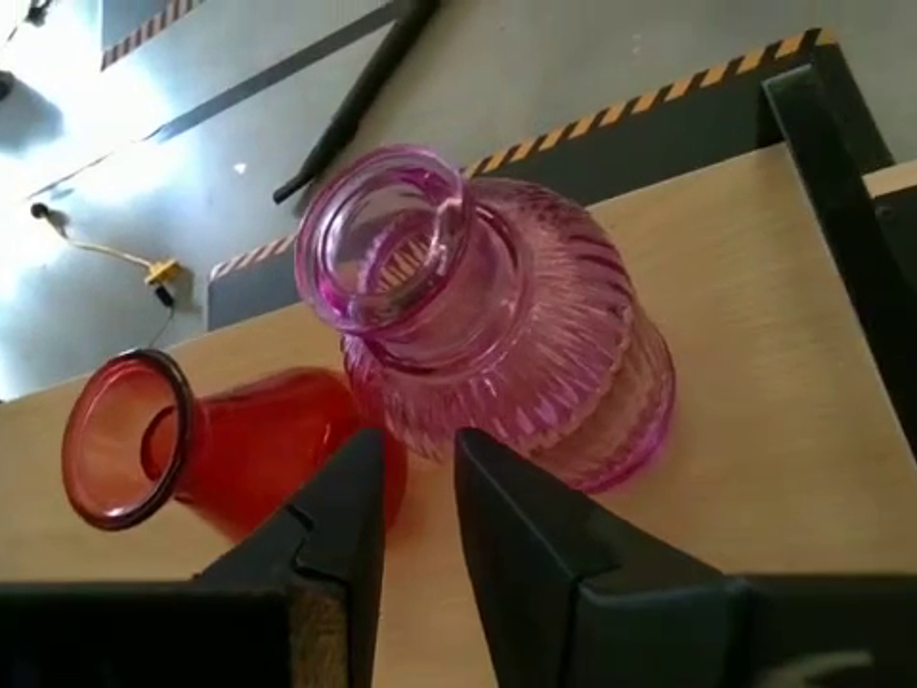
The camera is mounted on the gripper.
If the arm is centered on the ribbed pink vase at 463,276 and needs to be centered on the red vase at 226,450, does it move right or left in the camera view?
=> left
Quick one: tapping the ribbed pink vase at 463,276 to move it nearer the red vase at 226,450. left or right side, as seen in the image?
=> right
